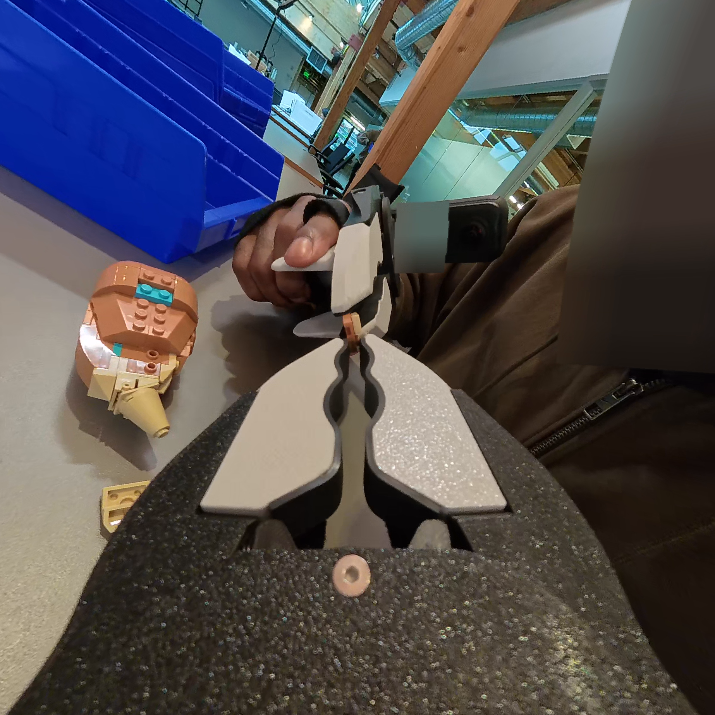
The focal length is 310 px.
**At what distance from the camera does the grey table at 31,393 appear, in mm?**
137 millimetres

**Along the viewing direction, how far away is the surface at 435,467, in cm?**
7.2 centimetres

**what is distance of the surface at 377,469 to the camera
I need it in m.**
0.071 metres

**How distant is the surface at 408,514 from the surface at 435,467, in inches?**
0.5 inches

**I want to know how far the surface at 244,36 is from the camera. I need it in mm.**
4704 millimetres

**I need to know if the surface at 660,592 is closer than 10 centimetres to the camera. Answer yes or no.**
No

